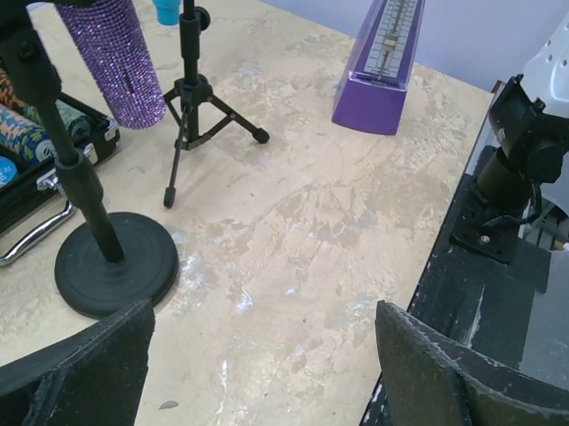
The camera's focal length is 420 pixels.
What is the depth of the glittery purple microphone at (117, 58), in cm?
25.5
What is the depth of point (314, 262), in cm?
44.1
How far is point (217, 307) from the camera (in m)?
0.40
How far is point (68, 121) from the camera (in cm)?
45.3
